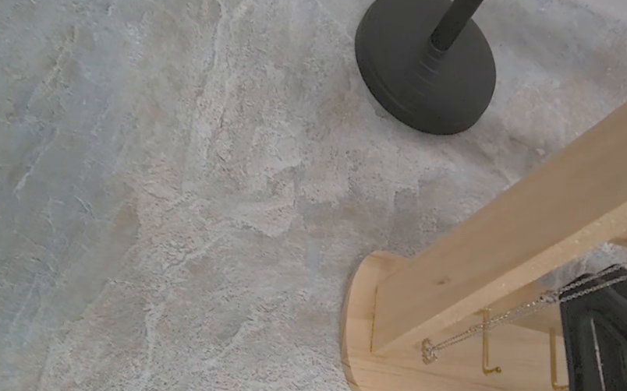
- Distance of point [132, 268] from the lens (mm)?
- 286 millimetres.
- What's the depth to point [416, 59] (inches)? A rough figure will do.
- 16 inches.
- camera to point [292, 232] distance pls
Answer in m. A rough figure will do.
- 0.33 metres.
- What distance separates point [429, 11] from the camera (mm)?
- 423 millimetres.
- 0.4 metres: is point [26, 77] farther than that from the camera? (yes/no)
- No.
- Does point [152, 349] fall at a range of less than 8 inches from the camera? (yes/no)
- No.
